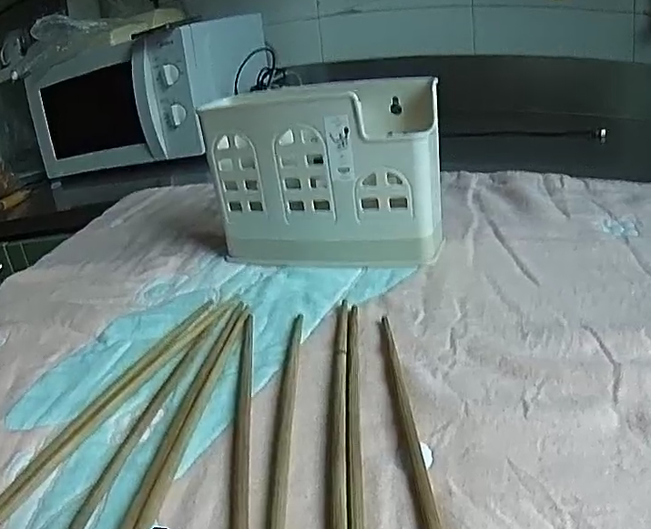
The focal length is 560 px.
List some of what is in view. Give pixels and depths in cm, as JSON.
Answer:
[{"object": "holder", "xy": [325, 178], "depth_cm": 44.0}]

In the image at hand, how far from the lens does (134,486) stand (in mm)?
274

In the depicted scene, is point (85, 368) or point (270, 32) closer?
point (85, 368)

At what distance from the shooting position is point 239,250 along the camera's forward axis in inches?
20.03

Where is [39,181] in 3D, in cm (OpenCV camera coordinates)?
(-68.3, -22.4, 121.1)

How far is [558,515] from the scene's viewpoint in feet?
0.695

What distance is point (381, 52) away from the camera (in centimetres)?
116.3

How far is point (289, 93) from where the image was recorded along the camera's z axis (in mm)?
478

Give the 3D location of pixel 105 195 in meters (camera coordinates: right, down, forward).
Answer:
(-0.392, -0.135, 0.944)

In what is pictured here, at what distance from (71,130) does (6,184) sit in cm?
26.8

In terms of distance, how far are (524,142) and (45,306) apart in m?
0.724

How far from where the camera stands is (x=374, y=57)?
117.2 centimetres

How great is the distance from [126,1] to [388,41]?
688 mm

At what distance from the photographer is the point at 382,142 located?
41.4 centimetres

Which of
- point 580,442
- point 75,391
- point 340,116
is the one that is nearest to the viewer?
point 580,442

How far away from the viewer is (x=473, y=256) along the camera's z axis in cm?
45.0

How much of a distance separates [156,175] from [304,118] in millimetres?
641

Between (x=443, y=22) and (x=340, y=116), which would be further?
(x=443, y=22)
